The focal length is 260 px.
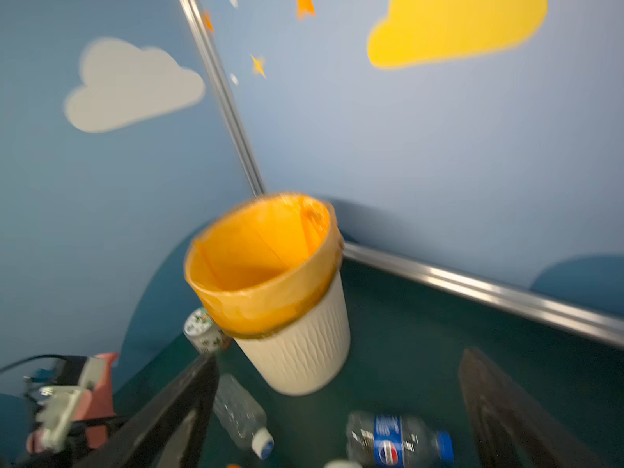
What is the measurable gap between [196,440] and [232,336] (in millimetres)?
341

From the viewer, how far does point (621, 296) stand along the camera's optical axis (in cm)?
37.1

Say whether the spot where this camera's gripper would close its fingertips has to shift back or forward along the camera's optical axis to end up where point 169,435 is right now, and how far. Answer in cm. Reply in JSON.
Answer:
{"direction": "back", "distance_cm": 1.7}

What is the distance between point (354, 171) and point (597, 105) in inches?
15.88

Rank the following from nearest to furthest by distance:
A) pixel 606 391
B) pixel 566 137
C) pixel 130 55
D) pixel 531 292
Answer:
1. pixel 566 137
2. pixel 606 391
3. pixel 531 292
4. pixel 130 55

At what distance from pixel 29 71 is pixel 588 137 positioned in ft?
2.93

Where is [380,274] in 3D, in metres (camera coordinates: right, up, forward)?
(0.183, -0.098, 0.683)

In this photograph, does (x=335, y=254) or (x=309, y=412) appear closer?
(x=335, y=254)

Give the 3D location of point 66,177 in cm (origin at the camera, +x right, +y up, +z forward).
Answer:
(-48.6, 10.6, 55.1)

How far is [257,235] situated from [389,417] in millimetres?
389

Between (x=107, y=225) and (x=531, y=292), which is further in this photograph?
(x=107, y=225)

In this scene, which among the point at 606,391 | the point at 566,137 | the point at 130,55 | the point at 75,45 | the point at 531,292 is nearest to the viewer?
the point at 566,137

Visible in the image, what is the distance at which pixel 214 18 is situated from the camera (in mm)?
638

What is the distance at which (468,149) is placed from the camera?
0.42 m

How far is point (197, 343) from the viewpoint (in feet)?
2.09

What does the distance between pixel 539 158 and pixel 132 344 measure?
3.026 ft

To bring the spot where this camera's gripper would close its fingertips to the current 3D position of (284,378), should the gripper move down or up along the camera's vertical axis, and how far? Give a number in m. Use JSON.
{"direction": "down", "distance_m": 0.186}

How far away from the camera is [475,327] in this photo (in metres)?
0.49

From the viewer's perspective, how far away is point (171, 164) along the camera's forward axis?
26.75 inches

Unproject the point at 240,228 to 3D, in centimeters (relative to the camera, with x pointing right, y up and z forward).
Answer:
(-14.3, 1.2, 54.7)

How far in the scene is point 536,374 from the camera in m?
0.41

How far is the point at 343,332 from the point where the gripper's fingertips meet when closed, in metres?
0.41

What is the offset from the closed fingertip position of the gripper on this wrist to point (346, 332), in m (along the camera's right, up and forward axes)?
(0.056, -0.124, 0.401)

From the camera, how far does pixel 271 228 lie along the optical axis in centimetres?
56.4

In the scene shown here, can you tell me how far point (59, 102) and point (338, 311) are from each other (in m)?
0.64

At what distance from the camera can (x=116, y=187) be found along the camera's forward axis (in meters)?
0.61
